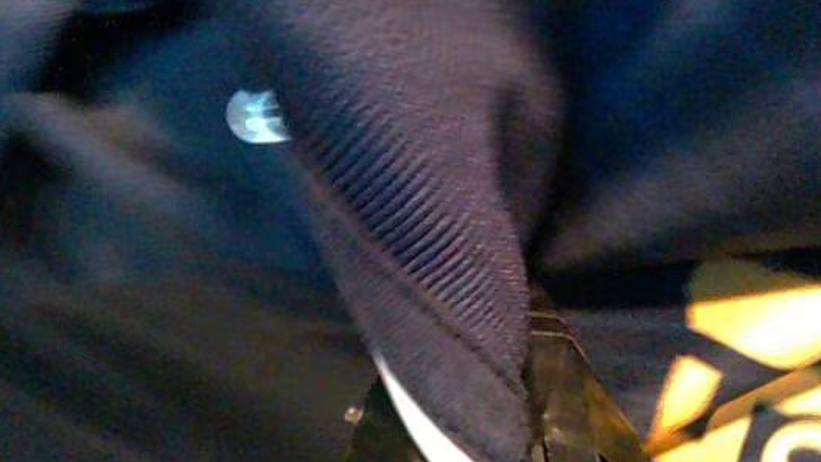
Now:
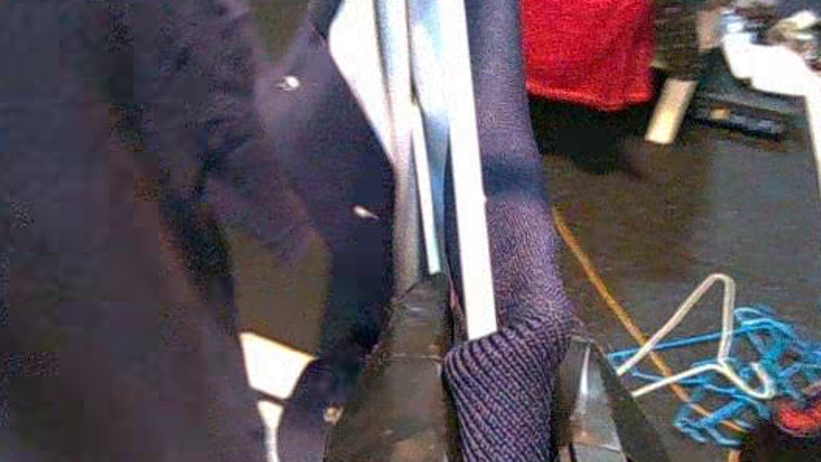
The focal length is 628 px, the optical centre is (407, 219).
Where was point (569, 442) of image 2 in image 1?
on the gripper
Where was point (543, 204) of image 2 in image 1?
moved
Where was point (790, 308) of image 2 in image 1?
out of view
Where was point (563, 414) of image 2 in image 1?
on the gripper
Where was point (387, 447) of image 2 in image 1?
on the gripper
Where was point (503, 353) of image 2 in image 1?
moved
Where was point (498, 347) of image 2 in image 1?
moved
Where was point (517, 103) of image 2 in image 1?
moved
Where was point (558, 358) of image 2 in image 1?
on the gripper
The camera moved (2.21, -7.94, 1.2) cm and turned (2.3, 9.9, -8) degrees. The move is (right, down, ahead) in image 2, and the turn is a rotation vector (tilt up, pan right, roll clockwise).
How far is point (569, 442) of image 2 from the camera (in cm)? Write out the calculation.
Match in image 1: it moves with the camera, so can't triangulate
Depth by eye ≈ 6.8 cm
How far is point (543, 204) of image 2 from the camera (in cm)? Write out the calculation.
Match in image 1: it moved, so can't triangulate
Depth by eye ≈ 9.2 cm
